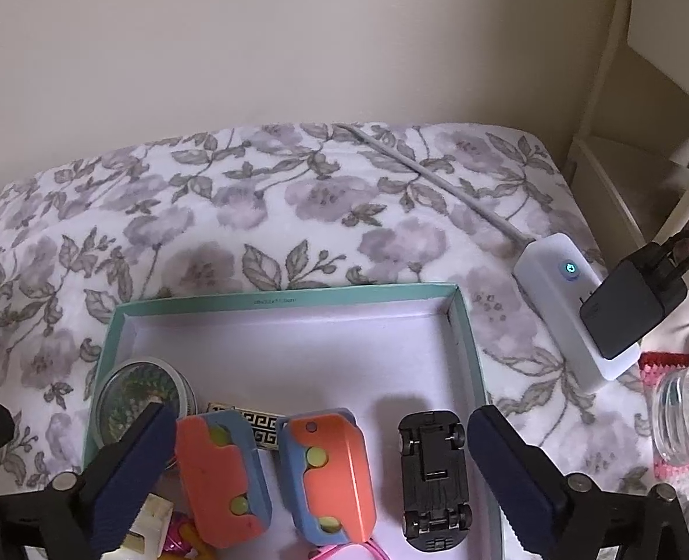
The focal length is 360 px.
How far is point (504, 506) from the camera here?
0.245 feet

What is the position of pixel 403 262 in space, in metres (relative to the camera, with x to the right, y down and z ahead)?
(0.044, -0.013, 0.263)

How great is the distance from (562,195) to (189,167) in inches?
15.29

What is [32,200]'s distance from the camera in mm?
346

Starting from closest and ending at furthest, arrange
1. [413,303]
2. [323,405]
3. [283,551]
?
[283,551], [323,405], [413,303]

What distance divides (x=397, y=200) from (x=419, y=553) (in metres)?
0.263

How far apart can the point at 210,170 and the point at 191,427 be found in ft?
0.891

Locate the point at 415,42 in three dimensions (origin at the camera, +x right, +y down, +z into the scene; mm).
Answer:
(81, -258, 322)

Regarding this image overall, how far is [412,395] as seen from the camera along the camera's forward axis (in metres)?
0.204

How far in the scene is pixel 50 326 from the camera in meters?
0.235

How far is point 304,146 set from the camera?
0.350 meters

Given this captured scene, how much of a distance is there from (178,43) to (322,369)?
14.70 inches

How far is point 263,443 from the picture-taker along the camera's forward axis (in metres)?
0.174

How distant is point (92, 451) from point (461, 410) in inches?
8.89

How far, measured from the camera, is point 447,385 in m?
0.207

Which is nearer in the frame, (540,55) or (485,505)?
(485,505)

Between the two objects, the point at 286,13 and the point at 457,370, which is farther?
the point at 286,13

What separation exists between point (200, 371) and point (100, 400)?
69 mm

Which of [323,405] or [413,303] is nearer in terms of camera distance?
[323,405]

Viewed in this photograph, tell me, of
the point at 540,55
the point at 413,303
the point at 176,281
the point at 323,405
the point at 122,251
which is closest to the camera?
the point at 323,405

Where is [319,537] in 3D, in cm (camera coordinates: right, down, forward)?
(-1.0, 12.5, 14.2)

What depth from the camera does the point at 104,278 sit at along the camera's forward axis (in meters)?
0.261

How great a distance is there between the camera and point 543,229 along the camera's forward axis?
0.285 metres
